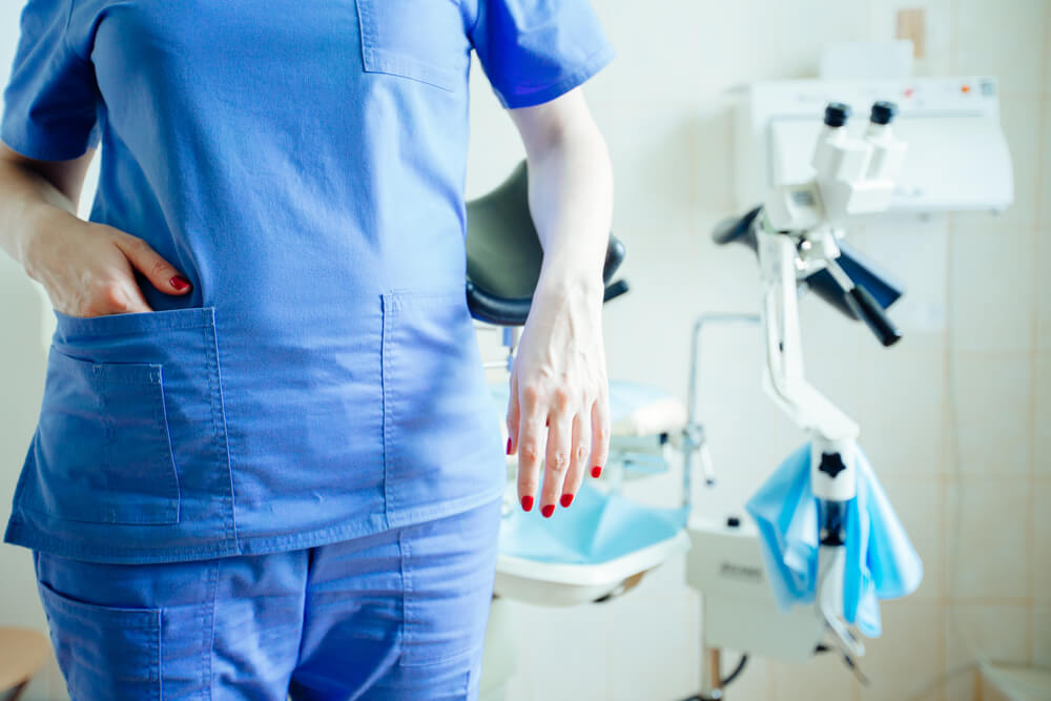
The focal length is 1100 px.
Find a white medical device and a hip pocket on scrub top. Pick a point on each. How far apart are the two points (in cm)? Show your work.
White medical device: pixel (922, 122), depth ~ 198.2 cm
Hip pocket on scrub top: pixel (130, 420), depth ~ 89.6 cm
Difference in the image plane ~ 113.4 cm
Depth difference = 198.2 - 89.6 = 108.6 cm
Straight-line distance = sqrt(difference in the image plane**2 + depth difference**2) = sqrt(113.4**2 + 108.6**2) = 157.0 cm
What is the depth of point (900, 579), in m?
1.44
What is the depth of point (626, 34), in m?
2.13
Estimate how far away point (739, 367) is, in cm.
221.7
